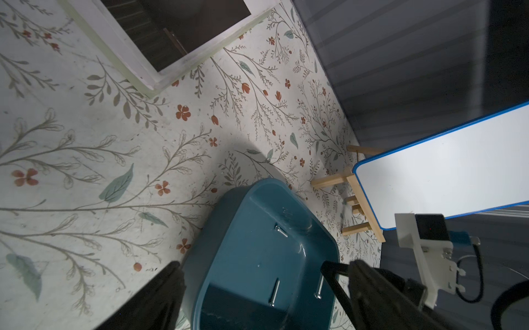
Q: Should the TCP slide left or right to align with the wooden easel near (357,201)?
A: Right.
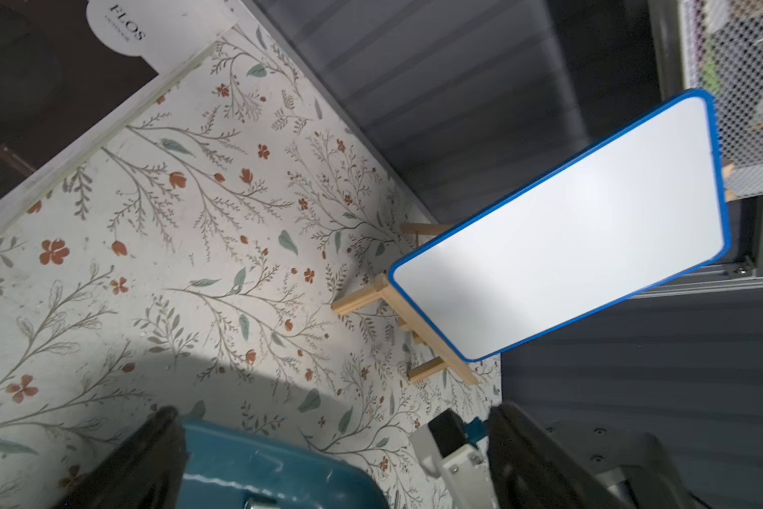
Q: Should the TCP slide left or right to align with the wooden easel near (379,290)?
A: Right.
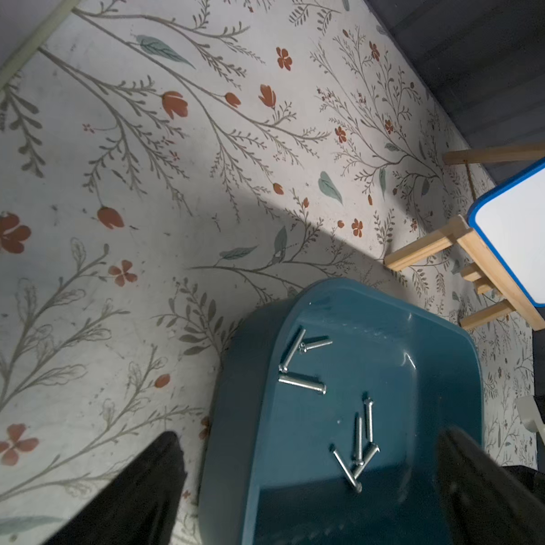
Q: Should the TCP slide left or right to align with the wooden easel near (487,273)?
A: Right.
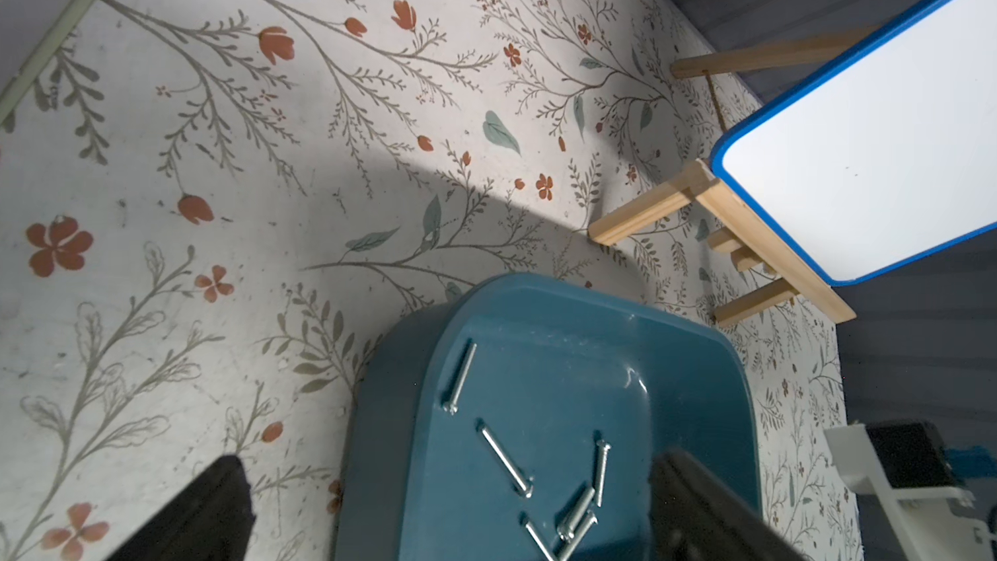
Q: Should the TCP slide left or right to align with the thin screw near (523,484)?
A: Right.
